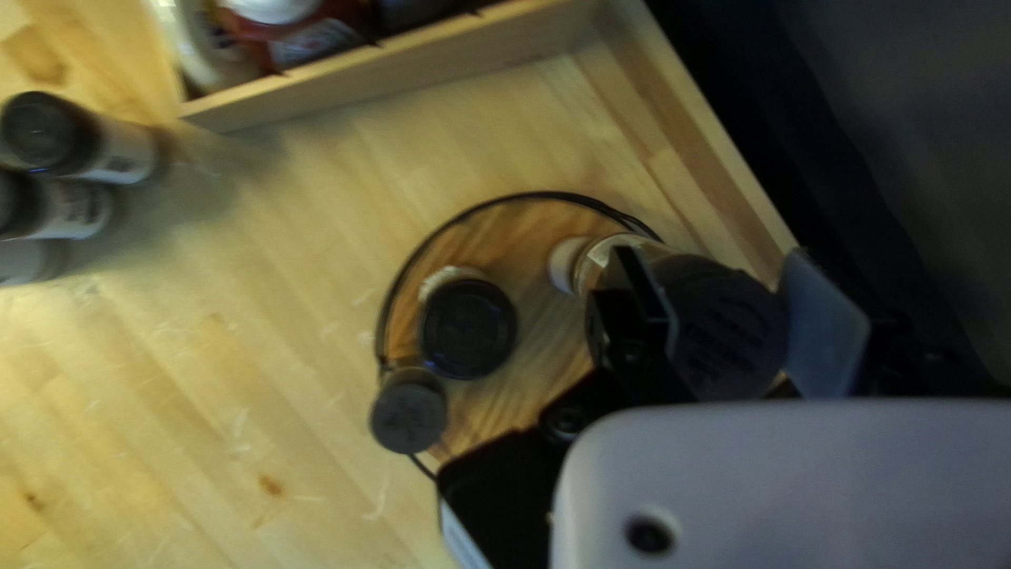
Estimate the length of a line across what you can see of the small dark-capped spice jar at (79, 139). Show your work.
Physical span ≈ 3.9 cm
Edges: (70, 177), (87, 110)
Span in the image = √((87 − 70)² + (177 − 110)²) = 69 px
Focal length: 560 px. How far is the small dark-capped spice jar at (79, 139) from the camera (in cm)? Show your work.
Depth = focal length × physical span / span in the image = 560 × 3.9 / 69 = 31.7 cm
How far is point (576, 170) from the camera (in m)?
0.442
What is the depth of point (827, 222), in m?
0.645
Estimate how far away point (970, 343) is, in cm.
57.5
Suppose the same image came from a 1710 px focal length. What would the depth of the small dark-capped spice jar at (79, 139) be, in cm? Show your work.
Depth = focal length × physical span / span in the image = 1710 × 3.9 / 69 = 96.7 cm
